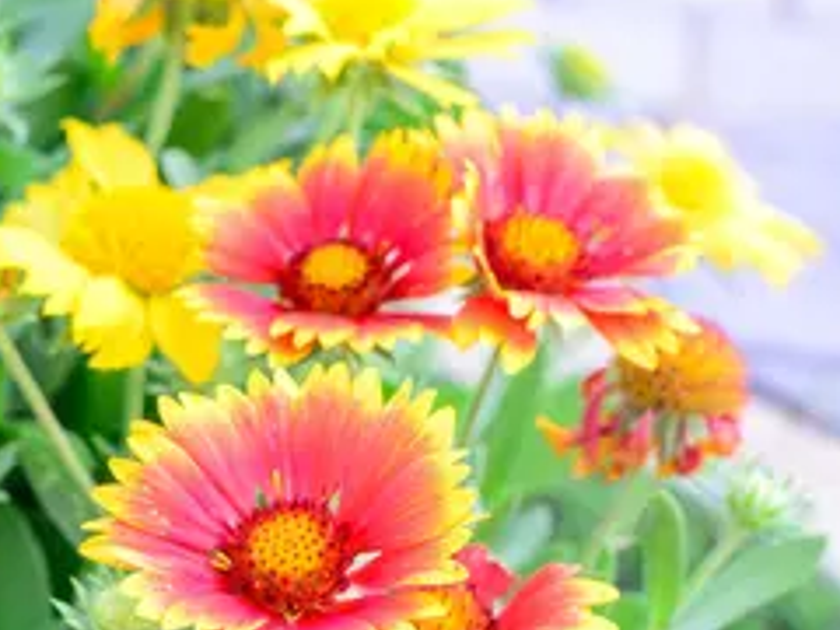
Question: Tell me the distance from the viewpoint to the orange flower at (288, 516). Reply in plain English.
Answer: Roughly 61.7 cm from the viewpoint.

